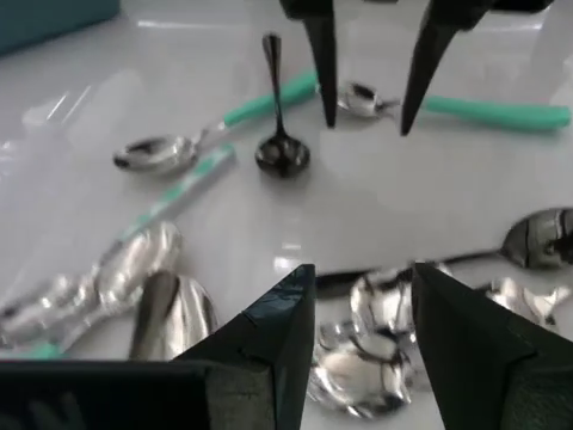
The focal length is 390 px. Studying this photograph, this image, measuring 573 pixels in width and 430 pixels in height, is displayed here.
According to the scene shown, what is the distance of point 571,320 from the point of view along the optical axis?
19.1 centimetres

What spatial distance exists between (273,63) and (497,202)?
21.8 centimetres

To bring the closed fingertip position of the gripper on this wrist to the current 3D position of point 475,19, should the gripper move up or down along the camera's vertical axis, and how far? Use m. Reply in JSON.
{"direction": "up", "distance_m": 0.117}

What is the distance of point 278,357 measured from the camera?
6.2 centimetres

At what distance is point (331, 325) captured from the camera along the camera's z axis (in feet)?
0.66

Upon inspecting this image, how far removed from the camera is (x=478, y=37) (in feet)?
1.21

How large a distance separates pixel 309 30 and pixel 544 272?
0.19 meters

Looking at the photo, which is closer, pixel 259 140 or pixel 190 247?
pixel 190 247

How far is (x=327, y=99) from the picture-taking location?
203 millimetres

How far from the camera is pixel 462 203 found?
0.24m

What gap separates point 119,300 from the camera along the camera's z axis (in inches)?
8.45

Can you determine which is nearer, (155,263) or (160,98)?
(155,263)

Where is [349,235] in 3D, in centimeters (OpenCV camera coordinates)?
(3.9, 1.3, 23.9)

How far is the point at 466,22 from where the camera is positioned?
0.593 feet

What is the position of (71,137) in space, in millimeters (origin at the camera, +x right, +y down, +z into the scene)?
(-169, -61, 321)

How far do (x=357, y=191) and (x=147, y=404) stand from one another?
0.23 metres

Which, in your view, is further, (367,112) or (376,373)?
(367,112)

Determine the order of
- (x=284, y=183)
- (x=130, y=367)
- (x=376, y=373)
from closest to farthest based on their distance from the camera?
(x=130, y=367) < (x=376, y=373) < (x=284, y=183)

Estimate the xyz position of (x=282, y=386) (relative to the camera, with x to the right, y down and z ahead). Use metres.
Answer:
(-0.001, 0.029, 0.066)

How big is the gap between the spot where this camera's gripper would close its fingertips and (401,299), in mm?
89

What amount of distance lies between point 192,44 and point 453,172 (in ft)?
0.94

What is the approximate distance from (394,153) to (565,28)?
0.882 ft

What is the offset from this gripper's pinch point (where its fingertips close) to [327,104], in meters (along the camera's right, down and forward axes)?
(0.002, -0.078, 0.096)

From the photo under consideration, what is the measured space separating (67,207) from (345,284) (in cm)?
19.6

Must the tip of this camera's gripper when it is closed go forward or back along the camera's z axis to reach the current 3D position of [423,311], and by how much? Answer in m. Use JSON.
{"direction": "back", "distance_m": 0.018}

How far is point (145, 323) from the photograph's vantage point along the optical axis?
19.6cm

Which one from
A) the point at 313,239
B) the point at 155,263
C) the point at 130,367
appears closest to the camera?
the point at 130,367
